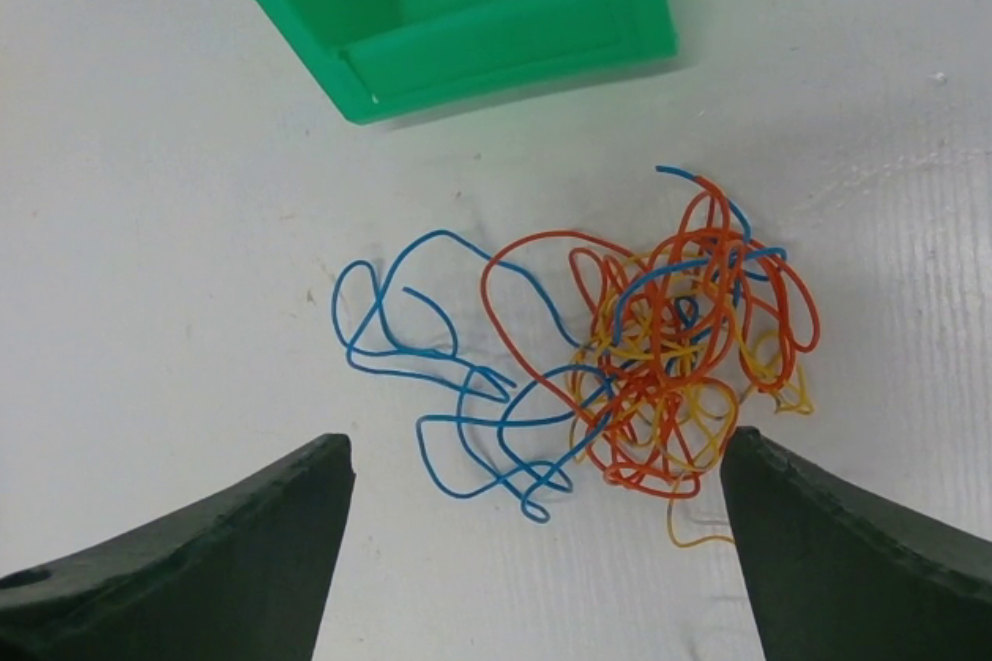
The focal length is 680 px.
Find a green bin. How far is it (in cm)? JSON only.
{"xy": [409, 43], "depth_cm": 21.8}
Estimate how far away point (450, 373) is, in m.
0.281
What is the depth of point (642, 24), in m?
0.198
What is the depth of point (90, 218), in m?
0.348
